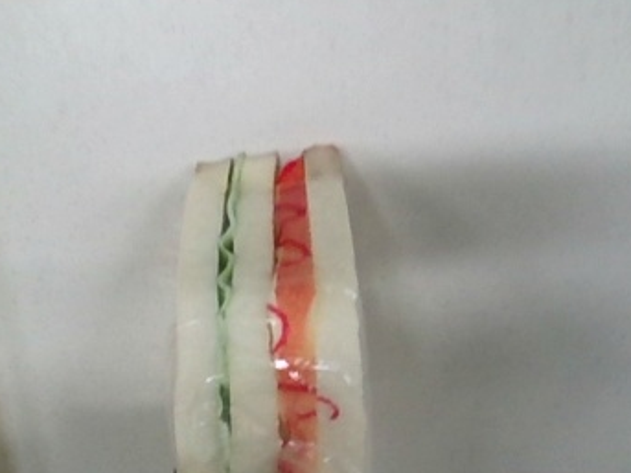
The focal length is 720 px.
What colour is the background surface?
Pale grey or off-white
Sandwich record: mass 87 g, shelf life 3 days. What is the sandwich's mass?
87 g
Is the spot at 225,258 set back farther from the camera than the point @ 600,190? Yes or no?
No
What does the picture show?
A plastic-wrapped sandwich with layers of white bread and green and red fillings, against a plain pale surface.
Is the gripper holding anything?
No gripper is visible in the photo, so nothing can be seen being held.
